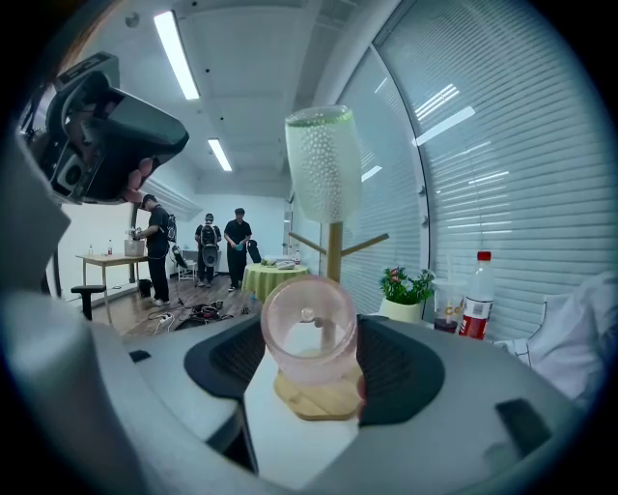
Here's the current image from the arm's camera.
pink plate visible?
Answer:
no
Find the distance between pixel column 181, row 298 and the camera. Give it in metres. No need to be exact.
Answer:
1.8 m
Between pixel column 227, row 278 and pixel column 320, row 160, which is nearer the lens?
Answer:
pixel column 320, row 160
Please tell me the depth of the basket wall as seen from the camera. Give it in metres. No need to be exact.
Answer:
not visible
Locate the wooden mug tree with one point.
Answer:
column 334, row 254
